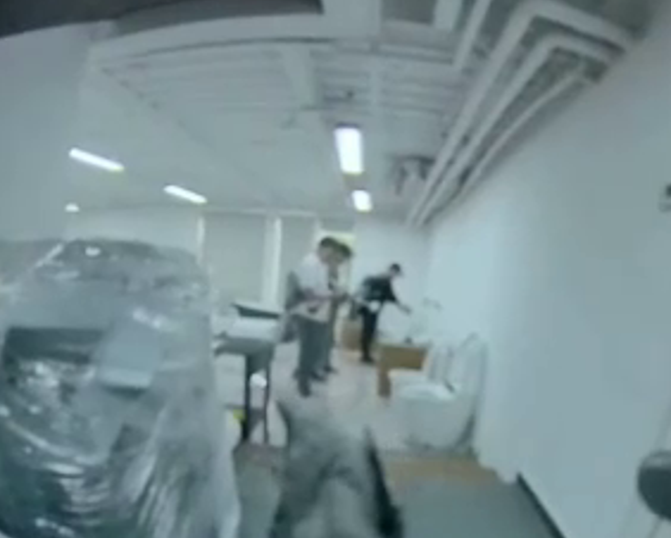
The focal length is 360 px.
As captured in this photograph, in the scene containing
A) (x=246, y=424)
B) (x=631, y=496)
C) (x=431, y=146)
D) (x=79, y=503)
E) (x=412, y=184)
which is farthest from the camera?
(x=412, y=184)

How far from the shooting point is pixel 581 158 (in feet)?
5.453

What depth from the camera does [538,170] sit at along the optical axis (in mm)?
2216

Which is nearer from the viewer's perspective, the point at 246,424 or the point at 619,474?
the point at 619,474

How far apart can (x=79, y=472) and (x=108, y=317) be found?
0.709ft

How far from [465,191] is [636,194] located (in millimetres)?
3116

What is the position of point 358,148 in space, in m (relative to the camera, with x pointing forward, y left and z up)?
(3.411, -0.196, 1.113)

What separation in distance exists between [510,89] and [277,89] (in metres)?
1.831

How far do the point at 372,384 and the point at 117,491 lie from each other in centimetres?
396.9

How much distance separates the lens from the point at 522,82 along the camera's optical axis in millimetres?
1867

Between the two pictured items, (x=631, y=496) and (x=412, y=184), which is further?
(x=412, y=184)

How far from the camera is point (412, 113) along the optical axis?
10.687 ft

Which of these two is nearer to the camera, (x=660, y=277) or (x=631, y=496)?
(x=631, y=496)

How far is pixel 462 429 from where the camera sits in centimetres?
260.5

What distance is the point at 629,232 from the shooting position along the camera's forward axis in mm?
1190

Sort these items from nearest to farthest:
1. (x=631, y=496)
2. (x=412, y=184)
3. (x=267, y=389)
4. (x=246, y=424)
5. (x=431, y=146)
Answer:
(x=631, y=496)
(x=246, y=424)
(x=267, y=389)
(x=431, y=146)
(x=412, y=184)

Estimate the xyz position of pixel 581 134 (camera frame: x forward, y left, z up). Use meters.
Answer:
(1.693, -1.243, 0.780)

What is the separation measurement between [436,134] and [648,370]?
3.158 m

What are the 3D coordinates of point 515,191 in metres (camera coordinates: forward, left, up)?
(2.619, -1.329, 0.641)

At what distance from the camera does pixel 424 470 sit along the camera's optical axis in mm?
1920

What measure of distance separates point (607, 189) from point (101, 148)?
4.710 meters

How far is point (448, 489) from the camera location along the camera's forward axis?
1.585m

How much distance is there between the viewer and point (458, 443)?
2.603 meters
